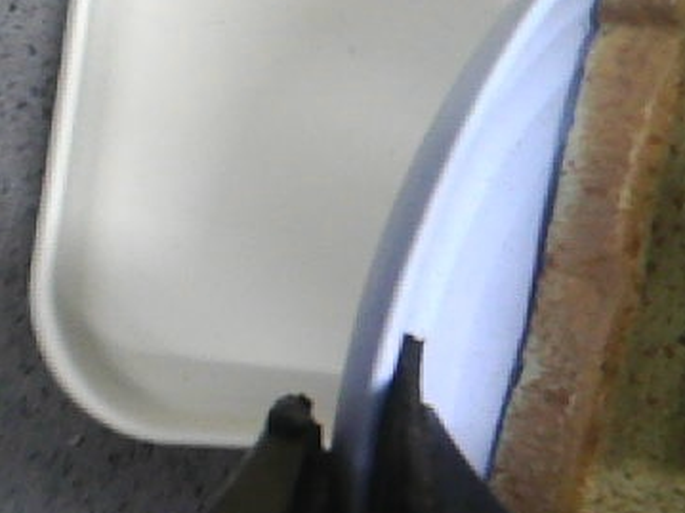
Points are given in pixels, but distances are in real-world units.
Query: So how far is pixel column 94, row 401 from pixel column 14, row 441?
Result: 19 millimetres
Query: What's the distance from my viewpoint to pixel column 556, row 248?
A) 27 millimetres
B) 85 millimetres
C) 48 millimetres
D) 152 millimetres
Result: D)
Query: Work out whether pixel column 281, row 266 or pixel column 222, row 494 is the more distant one.
A) pixel column 281, row 266
B) pixel column 222, row 494
Result: A)
Query: Tell me the distance between pixel column 556, row 248 and pixel column 222, row 494.
A) 170 millimetres
B) 80 millimetres
Result: B)
Query: how far away is pixel column 659, row 393 from the camera in this shot
A) 150 millimetres
B) 265 millimetres
C) 836 millimetres
D) 471 millimetres
Result: A)
Query: Can you tell how far pixel column 94, row 401 is from the camera?
A) 210 millimetres
B) 117 millimetres
Result: A)
Query: Report the depth value at pixel column 14, row 441.
A) 528 millimetres
B) 208 millimetres
C) 331 millimetres
D) 131 millimetres
Result: B)
